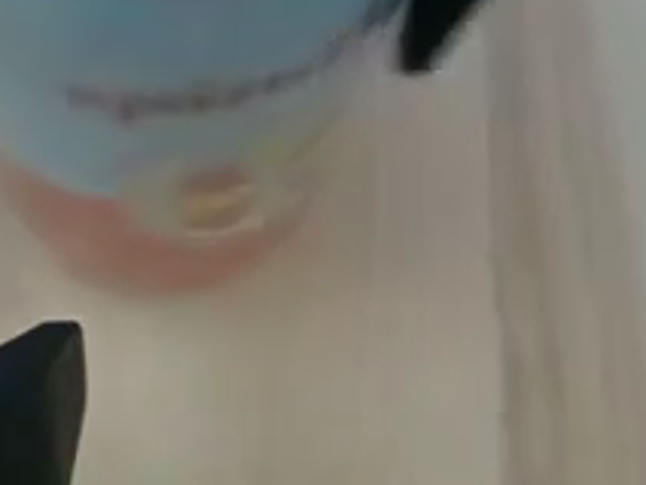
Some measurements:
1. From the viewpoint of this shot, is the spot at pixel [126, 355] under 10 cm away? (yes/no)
No.
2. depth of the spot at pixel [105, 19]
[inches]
3.7
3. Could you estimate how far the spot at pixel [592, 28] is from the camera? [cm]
21.8
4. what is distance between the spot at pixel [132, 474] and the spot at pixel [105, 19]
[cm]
11.2
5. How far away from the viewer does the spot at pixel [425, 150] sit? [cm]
20.6
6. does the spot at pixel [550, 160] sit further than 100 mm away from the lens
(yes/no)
Yes.
